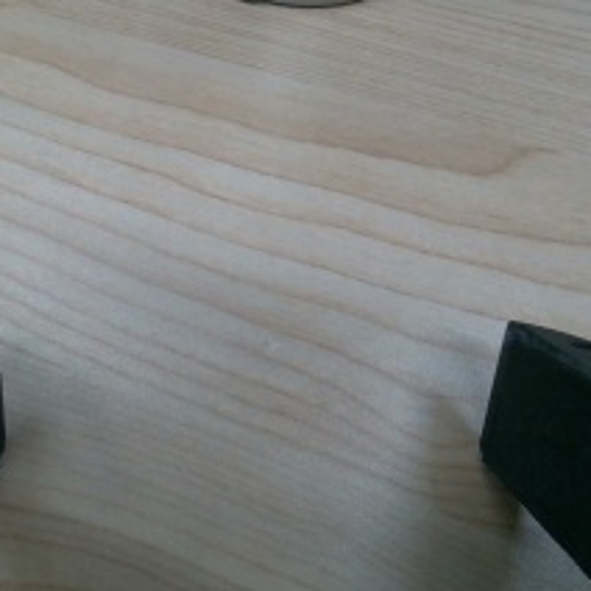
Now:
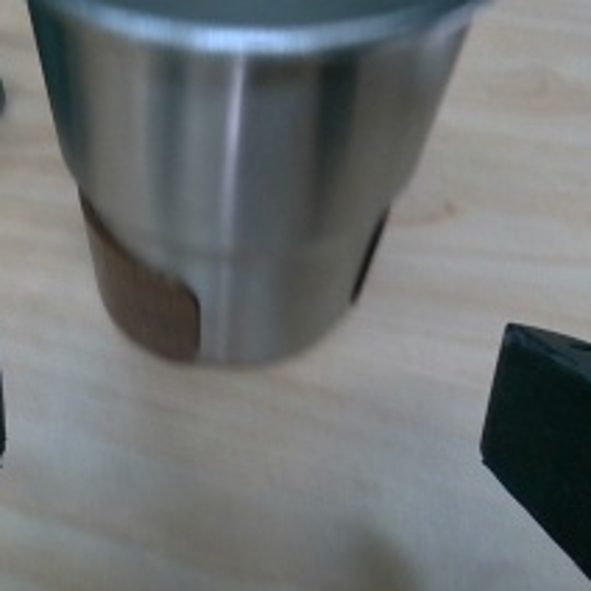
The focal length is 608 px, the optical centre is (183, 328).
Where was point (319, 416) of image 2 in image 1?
[379, 46]
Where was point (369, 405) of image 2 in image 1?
[426, 41]
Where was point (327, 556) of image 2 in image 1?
[381, 136]
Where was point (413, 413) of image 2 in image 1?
[466, 49]
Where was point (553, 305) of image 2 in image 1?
out of view
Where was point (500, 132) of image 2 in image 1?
out of view
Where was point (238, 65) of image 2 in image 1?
out of view
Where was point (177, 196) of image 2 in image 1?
out of view
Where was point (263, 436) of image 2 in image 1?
[328, 56]
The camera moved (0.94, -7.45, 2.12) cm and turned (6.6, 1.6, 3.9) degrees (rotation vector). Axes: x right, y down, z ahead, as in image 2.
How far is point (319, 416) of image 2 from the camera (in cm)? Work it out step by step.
In image 1: (379, 46)
Lens distortion: small
With the camera's turn undone = (379, 46) rotated by (-6.6, -1.6, -3.9) degrees = (336, 118)
Parallax in y = 118 − 416 = -298 px
Pixels from centre = 118 − 328 = -210 px
Depth = (focal length × move down − pixels from centre × move ahead) / parallax = (608 × (-7.45) − (-210) × 2.12) / (-298) = (-4529.6 − (-445.2)) / (-298) = -4084.4 / (-298) = 13.7 cm
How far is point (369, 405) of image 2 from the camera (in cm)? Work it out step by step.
In image 1: (426, 41)
Lens distortion: small
With the camera's turn undone = (426, 41) rotated by (-6.6, -1.6, -3.9) degrees = (379, 111)
Parallax in y = 111 − 405 = -294 px
Pixels from centre = 111 − 328 = -217 px
Depth = (focal length × move down − pixels from centre × move ahead) / parallax = (608 × (-7.45) − (-217) × 2.12) / (-294) = (-4529.6 − (-460.04)) / (-294) = -4069.56 / (-294) = 13.8 cm
